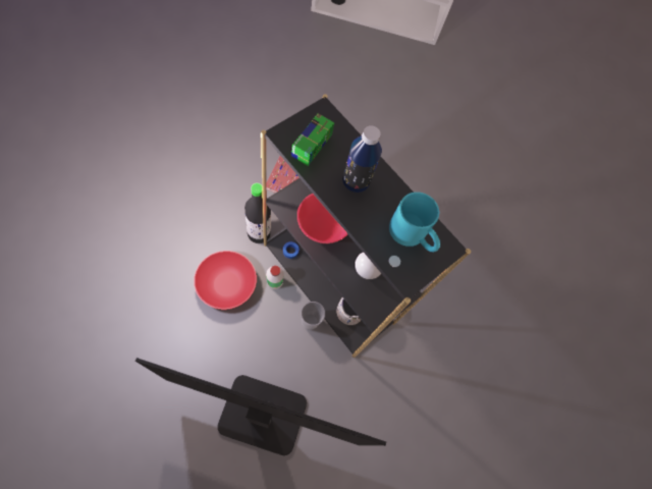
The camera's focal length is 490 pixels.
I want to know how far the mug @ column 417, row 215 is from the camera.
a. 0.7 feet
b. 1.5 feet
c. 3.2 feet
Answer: c. 3.2 feet
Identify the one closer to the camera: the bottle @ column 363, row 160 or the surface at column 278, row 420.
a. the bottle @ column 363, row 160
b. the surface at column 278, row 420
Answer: a. the bottle @ column 363, row 160
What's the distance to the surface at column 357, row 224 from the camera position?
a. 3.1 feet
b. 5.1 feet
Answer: a. 3.1 feet
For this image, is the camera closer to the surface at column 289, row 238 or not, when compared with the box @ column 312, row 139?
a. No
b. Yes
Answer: a. No
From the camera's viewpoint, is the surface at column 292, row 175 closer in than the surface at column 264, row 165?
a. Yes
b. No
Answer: b. No
